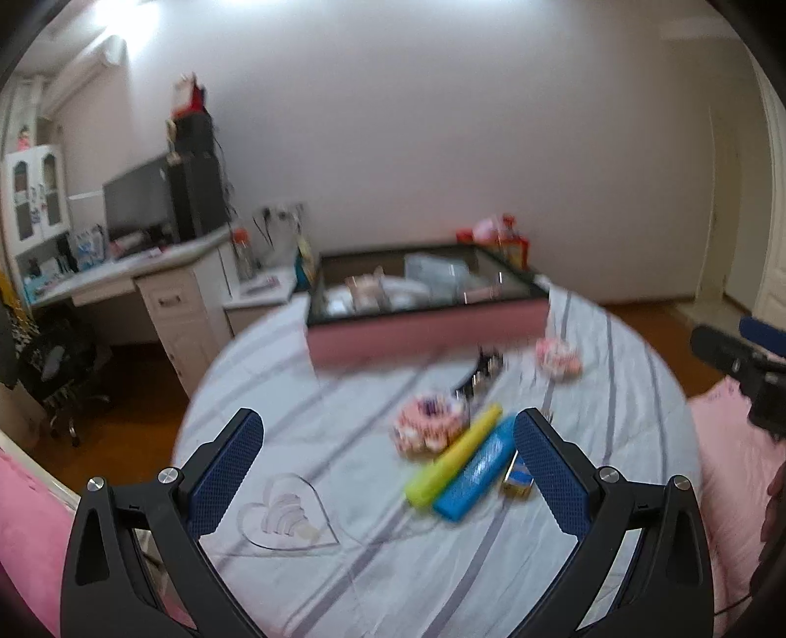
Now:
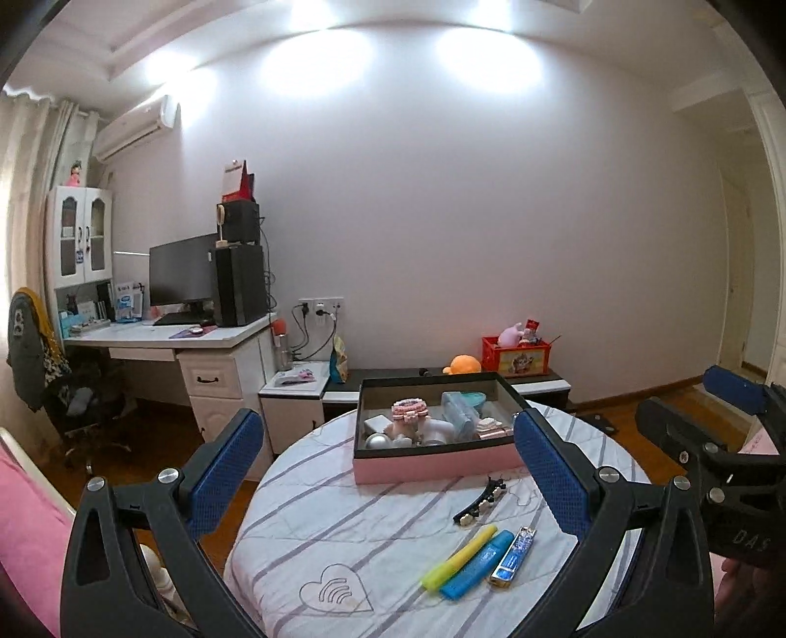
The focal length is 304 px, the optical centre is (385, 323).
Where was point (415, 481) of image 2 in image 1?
[387, 357]
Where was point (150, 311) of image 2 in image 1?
[110, 249]
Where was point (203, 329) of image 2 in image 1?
[161, 250]
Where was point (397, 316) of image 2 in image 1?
[364, 213]
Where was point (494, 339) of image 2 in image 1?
[469, 232]
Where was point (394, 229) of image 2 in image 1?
[357, 124]
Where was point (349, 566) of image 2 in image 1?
[303, 476]
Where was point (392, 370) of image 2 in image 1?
hidden
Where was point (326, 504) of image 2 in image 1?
[275, 395]
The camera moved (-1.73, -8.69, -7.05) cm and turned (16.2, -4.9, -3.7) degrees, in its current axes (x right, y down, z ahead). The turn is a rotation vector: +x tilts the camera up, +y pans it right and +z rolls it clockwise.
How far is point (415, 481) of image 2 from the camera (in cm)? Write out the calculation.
Match in image 1: (387, 357)
Lens distortion: too large to triangulate
Estimated depth ≈ 36.9 cm
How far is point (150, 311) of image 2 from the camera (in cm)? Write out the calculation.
Match in image 1: (110, 249)
Lens distortion: too large to triangulate
Estimated depth ≈ 155.1 cm
